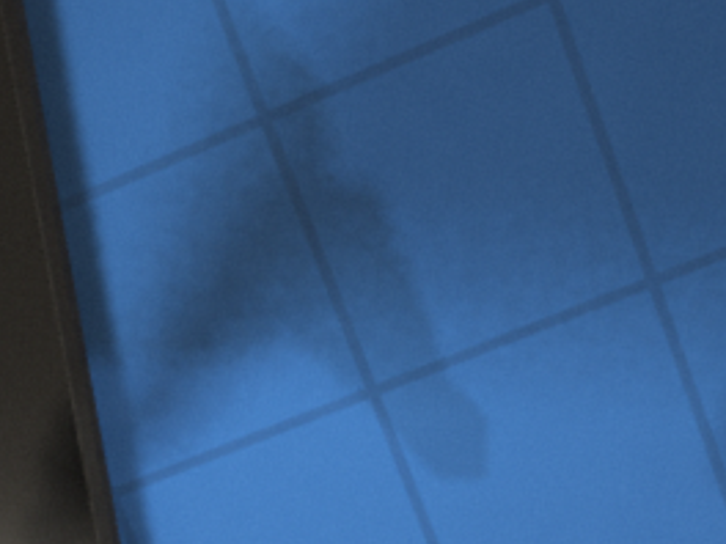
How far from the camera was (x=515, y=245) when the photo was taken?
0.388ft

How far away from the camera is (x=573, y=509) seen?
4.69 inches

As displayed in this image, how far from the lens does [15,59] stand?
0.329 ft

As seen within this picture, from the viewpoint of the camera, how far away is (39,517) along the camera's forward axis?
9.9 cm

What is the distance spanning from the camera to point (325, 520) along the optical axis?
0.113 m

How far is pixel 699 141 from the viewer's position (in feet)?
0.402

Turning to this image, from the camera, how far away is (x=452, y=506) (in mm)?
116
